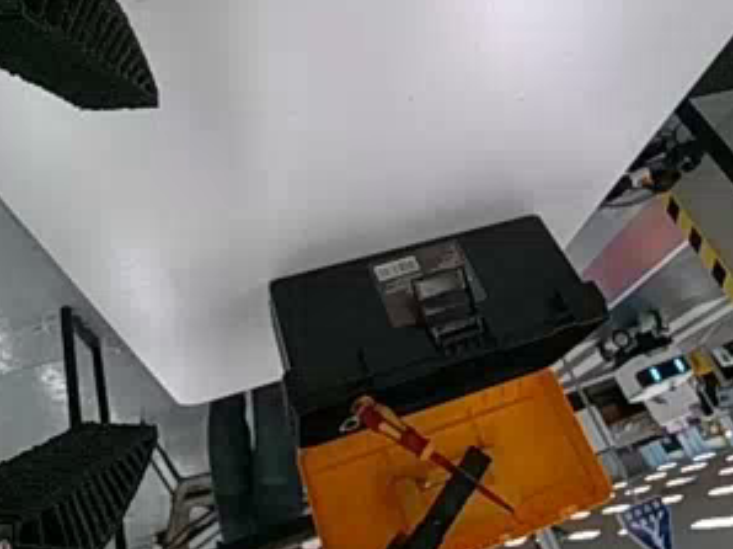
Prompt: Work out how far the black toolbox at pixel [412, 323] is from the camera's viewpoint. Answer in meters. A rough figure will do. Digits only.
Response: 0.54

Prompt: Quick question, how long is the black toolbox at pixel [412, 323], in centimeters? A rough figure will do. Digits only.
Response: 34

